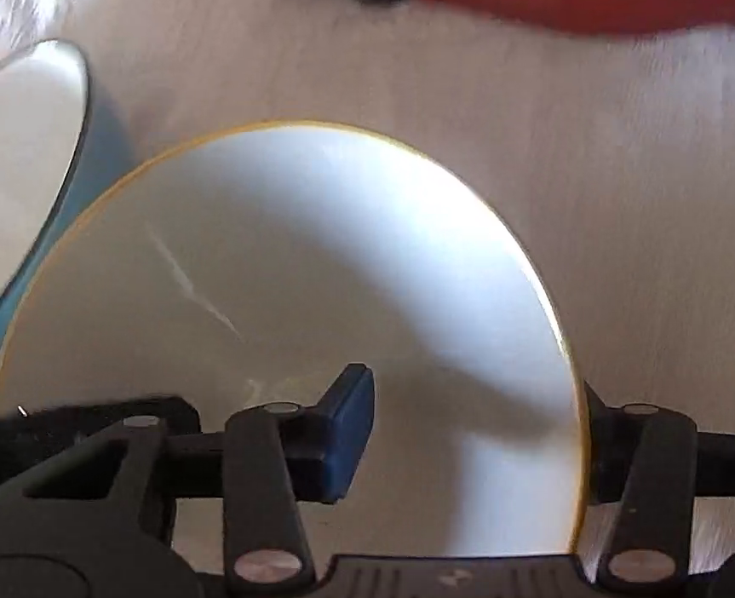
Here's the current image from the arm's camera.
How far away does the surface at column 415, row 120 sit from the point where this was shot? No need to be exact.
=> Maybe 23 centimetres.
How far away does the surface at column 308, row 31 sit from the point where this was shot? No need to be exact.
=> Maybe 27 centimetres.
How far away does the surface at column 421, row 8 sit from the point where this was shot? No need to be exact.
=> Maybe 25 centimetres.
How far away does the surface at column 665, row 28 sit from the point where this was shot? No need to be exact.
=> Maybe 20 centimetres.
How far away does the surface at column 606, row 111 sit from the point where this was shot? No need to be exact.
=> Maybe 20 centimetres.
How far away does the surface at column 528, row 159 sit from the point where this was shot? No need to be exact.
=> Maybe 21 centimetres.
